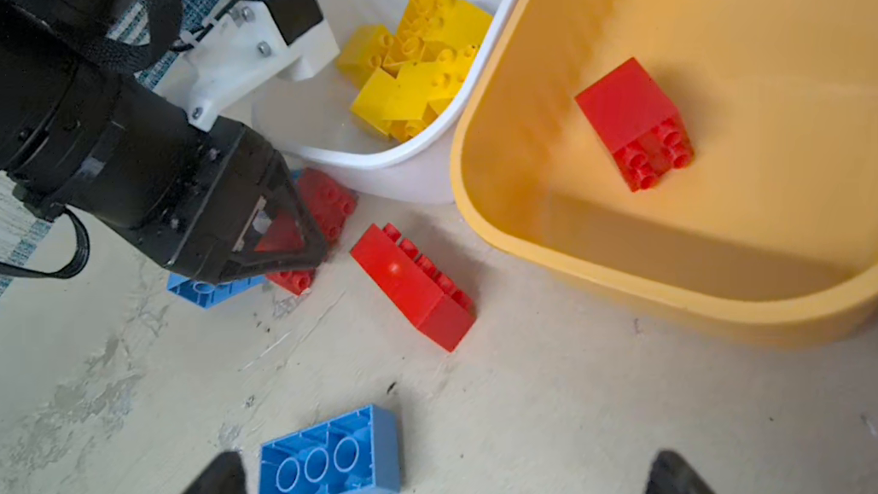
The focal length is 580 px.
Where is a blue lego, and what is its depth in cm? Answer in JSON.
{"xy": [328, 472], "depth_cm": 25.1}
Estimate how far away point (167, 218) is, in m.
0.256
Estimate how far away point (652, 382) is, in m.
0.223
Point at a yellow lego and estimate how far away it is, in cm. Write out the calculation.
Pixel: (363, 55)
Endpoints: (344, 75), (386, 27)
Size in the image = √((386 - 344)² + (75 - 27)²) = 64 px
True size ≈ 4.1 cm
Depth = focal length · true size / size in the image = 580 · 4.1 / 64 = 37.2 cm
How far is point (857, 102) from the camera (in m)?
0.234
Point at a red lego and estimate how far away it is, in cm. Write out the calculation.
Pixel: (636, 119)
Endpoints: (607, 74), (666, 170)
Size in the image = √((666 - 607)² + (170 - 74)²) = 113 px
True size ≈ 4.8 cm
Depth = focal length · true size / size in the image = 580 · 4.8 / 113 = 24.6 cm
